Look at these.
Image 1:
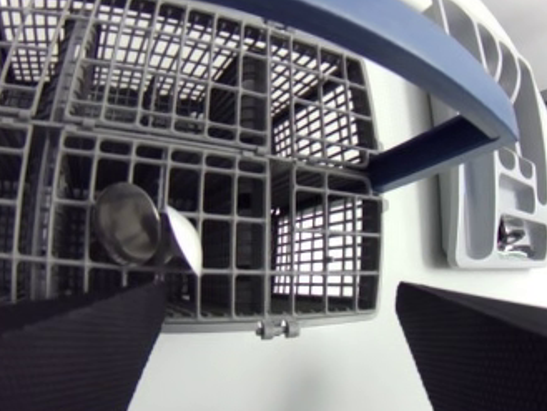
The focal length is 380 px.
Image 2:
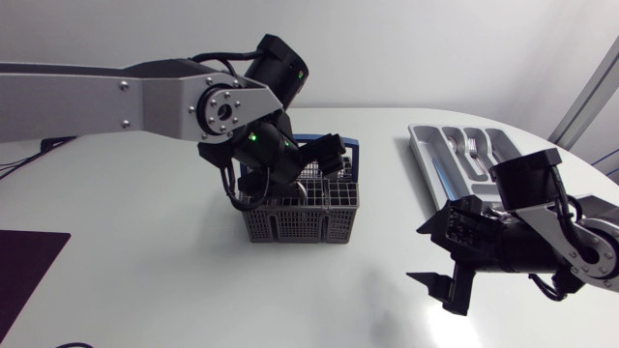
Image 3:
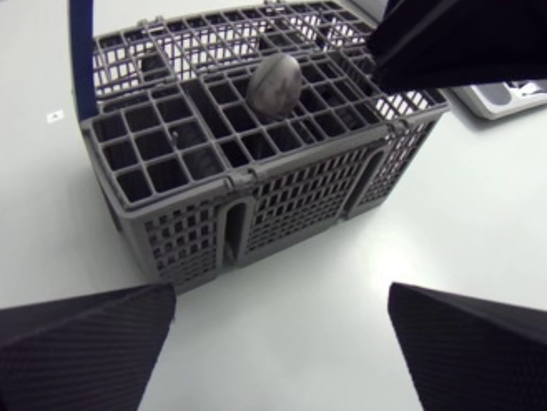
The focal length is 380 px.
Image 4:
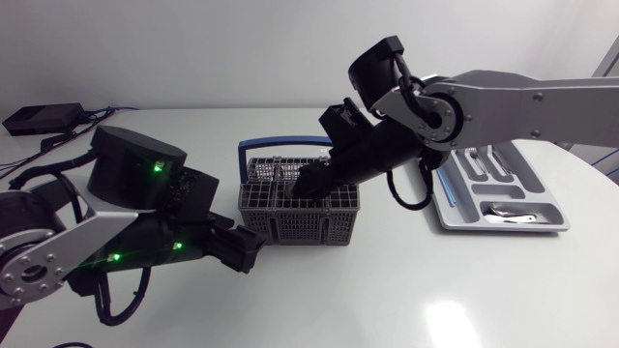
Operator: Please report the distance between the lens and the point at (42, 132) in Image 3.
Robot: That's 313 mm.
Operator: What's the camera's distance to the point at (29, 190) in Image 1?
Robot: The point at (29, 190) in Image 1 sits about 120 mm away.
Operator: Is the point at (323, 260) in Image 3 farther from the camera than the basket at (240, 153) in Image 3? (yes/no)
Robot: yes
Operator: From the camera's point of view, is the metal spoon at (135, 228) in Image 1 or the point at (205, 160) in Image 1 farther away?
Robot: The point at (205, 160) in Image 1 is further away.
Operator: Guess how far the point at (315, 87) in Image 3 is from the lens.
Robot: Looks like 213 mm.
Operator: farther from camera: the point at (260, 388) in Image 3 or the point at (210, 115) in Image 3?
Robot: The point at (260, 388) in Image 3 is further.
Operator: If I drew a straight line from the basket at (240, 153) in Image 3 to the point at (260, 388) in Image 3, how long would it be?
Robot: My estimate is 152 mm.
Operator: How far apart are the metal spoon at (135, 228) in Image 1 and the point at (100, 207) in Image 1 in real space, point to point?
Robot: Looks like 18 mm.
